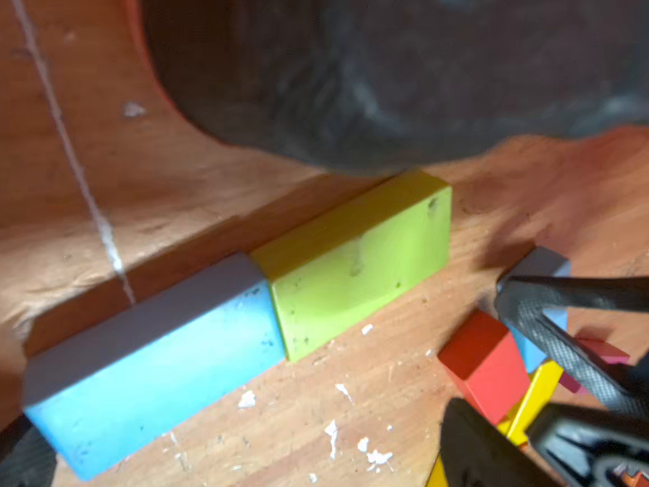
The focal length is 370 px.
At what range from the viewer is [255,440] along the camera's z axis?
13.9 centimetres

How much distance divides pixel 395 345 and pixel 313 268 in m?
0.08

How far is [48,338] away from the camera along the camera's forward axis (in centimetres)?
7.8

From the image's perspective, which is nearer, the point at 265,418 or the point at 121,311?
the point at 121,311

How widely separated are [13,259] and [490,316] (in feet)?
0.61

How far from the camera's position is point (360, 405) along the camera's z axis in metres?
0.17

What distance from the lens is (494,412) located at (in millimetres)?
212

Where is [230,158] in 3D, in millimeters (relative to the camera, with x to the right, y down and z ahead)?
(-23, -19, 87)

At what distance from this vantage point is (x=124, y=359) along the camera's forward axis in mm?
78

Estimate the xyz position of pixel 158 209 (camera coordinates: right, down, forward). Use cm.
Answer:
(-3.9, -0.7, 8.1)

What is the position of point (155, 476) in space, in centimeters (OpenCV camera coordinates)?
(-5.4, 6.9, 11.7)

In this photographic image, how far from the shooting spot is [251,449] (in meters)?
0.14

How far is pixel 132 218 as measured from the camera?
0.256ft

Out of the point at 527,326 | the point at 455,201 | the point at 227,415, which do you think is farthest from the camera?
the point at 527,326

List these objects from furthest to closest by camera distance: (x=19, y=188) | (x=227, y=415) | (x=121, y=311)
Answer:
(x=227, y=415), (x=121, y=311), (x=19, y=188)

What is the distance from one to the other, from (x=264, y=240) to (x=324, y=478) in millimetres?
123

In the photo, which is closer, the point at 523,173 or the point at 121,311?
the point at 121,311

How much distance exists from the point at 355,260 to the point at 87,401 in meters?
0.07

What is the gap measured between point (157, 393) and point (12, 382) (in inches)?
1.32

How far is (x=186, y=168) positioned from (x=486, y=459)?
0.280 feet

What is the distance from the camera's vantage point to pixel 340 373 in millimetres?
152

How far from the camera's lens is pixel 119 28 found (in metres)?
0.06

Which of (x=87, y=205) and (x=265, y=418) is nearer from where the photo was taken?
(x=87, y=205)
